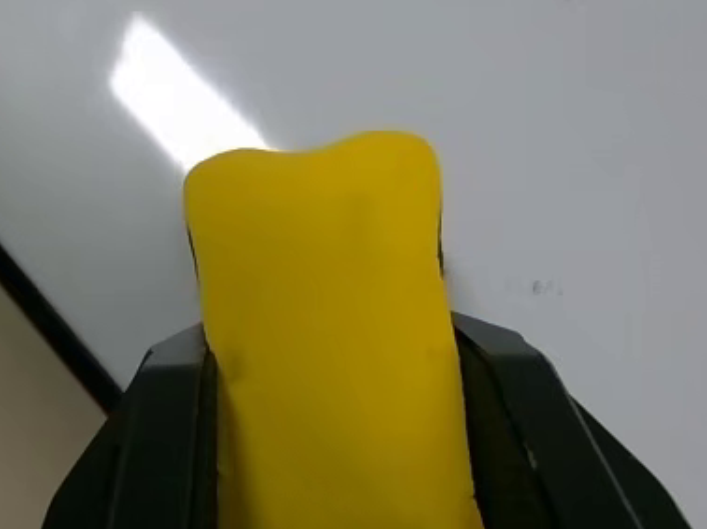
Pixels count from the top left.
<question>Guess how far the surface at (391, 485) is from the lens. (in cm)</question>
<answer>approx. 8 cm</answer>
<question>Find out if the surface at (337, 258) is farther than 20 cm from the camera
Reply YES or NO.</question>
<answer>NO</answer>
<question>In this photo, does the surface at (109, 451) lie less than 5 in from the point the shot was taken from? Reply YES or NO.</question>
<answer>YES</answer>
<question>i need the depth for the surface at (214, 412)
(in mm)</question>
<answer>approx. 80 mm</answer>
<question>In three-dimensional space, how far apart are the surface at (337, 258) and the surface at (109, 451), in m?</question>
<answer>approx. 0.04 m</answer>
